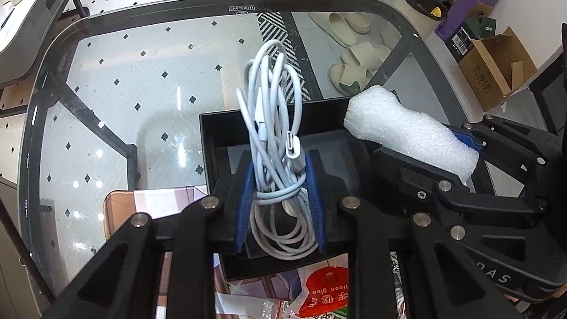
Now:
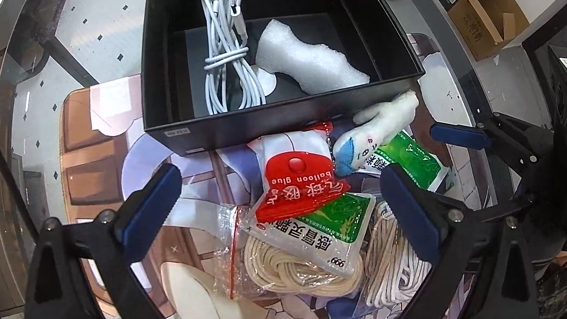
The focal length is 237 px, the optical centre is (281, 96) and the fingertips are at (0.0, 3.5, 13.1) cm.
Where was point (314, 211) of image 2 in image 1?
[342, 306]
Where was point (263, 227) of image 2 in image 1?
[302, 318]
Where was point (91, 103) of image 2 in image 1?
[138, 209]
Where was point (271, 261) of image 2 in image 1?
out of view
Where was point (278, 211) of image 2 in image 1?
[316, 310]
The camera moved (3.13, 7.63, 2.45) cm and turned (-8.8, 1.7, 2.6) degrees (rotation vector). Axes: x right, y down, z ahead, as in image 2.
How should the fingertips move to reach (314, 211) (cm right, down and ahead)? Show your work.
Match in image 1: (342, 306)
Lens distortion: too large to triangulate
Depth by eye ≈ 12.9 cm
Right of the camera ≈ 2.0 cm
Down from the camera ≈ 6.9 cm
From the fingertips = (right, down, depth) − fingertips = (2.0, 6.9, 12.9) − (0.0, 3.5, 13.1) = (2.0, 3.4, -0.2) cm
Between the fingers? no
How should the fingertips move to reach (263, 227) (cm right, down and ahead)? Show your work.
Match in image 1: (302, 318)
Lens distortion: too large to triangulate
Depth by eye ≈ 13.7 cm
Right of the camera ≈ -1.2 cm
Down from the camera ≈ 8.5 cm
From the fingertips = (right, down, depth) − fingertips = (-1.2, 8.5, 13.7) − (0.0, 3.5, 13.1) = (-1.2, 5.0, 0.6) cm
Between the fingers? no
